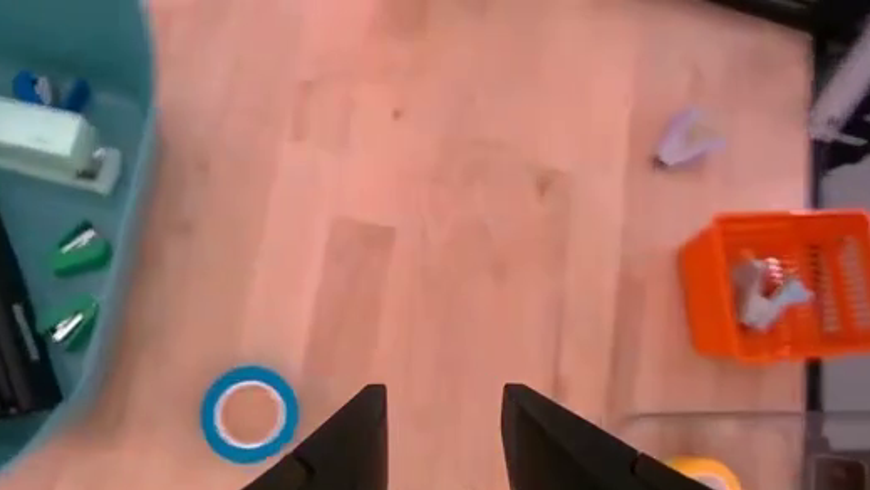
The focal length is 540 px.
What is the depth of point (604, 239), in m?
0.444
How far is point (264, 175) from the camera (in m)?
0.397
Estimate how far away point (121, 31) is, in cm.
32.3
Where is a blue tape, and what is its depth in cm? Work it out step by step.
Pixel: (237, 452)
Edge pixels: (214, 449), (284, 379)
Span in pixels = √((284 − 214)² + (449 − 379)²) = 99 px
Physical span ≈ 6.1 cm
Depth = focal length × physical span ÷ span in pixels = 540 × 6.1 ÷ 99 = 33.3 cm
